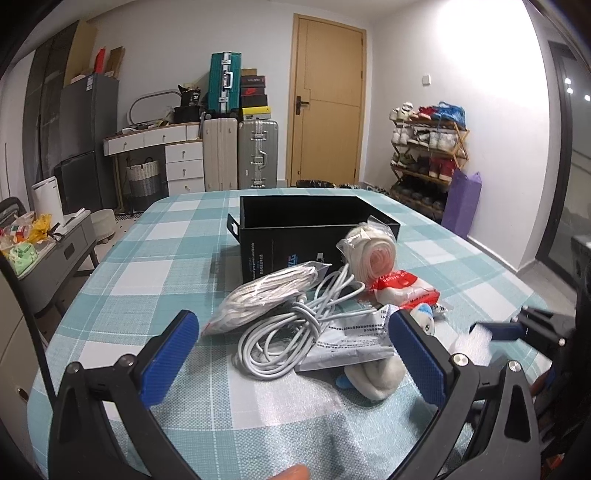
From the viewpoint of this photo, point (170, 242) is 0.32 meters away.
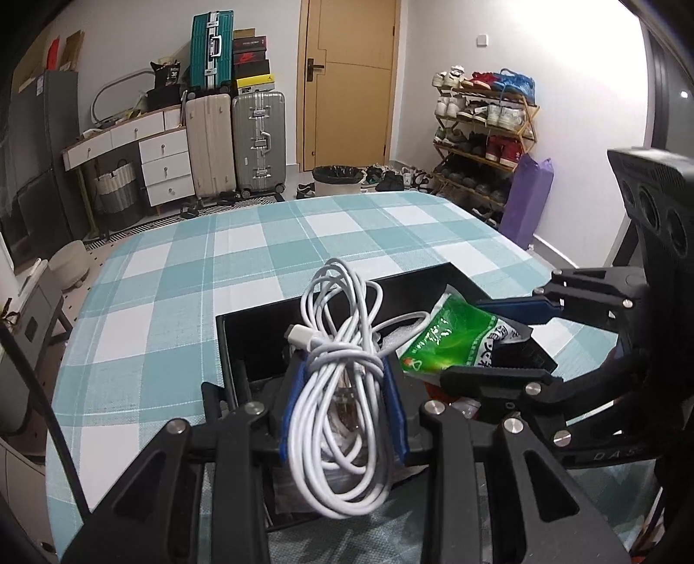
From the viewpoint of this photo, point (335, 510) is 0.06 meters away.
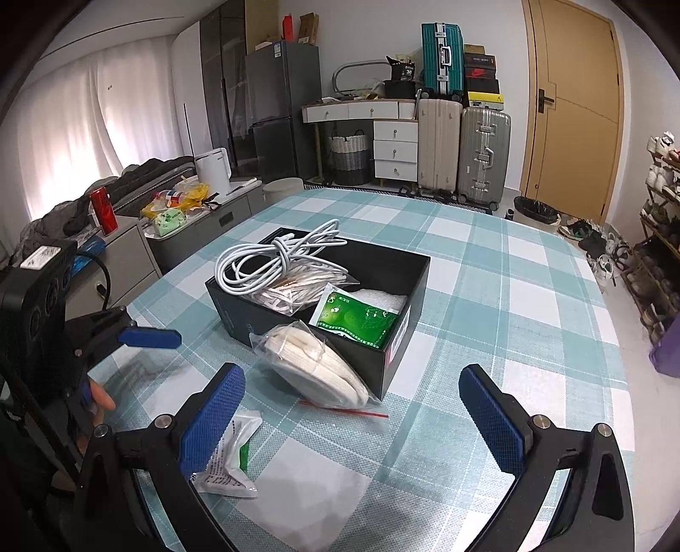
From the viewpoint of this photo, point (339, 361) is 0.16 meters away.
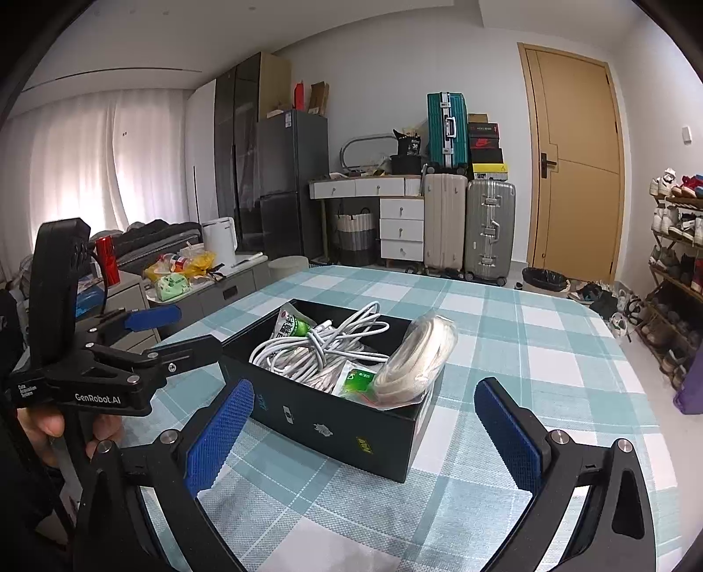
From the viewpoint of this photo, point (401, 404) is 0.16 meters away.
